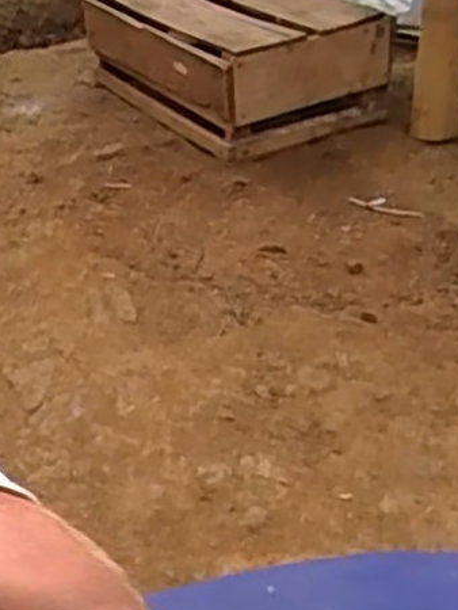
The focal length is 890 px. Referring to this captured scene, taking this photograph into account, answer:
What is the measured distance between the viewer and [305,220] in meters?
1.418

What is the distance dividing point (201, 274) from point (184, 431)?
0.357m

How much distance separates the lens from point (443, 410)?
1.029m

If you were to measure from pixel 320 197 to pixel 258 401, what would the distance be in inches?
21.06

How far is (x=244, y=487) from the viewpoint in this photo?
94.5cm

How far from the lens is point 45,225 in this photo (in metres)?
1.392

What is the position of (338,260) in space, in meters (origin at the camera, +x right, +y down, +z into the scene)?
(0.158, -0.065, 1.312)

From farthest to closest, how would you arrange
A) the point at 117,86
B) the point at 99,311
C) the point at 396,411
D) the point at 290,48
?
the point at 117,86 > the point at 290,48 > the point at 99,311 > the point at 396,411

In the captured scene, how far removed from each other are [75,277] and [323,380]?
41.4cm

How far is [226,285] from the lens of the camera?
4.208ft

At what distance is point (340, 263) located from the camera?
51.38 inches

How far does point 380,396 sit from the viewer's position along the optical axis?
41.46 inches

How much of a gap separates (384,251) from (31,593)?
116.1cm

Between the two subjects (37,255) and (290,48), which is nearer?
(37,255)

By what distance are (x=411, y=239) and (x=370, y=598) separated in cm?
106.6

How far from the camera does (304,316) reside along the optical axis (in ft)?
3.971

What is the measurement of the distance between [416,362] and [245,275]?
0.305m

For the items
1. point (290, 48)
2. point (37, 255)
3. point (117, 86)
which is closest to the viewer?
point (37, 255)

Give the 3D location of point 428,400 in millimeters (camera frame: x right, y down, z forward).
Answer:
(228, 109, 1041)

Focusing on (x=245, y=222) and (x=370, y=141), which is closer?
(x=245, y=222)

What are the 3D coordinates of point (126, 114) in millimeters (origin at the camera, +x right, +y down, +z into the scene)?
(-208, -387, 1784)

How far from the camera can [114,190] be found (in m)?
1.524

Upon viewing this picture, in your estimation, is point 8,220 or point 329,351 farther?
point 8,220
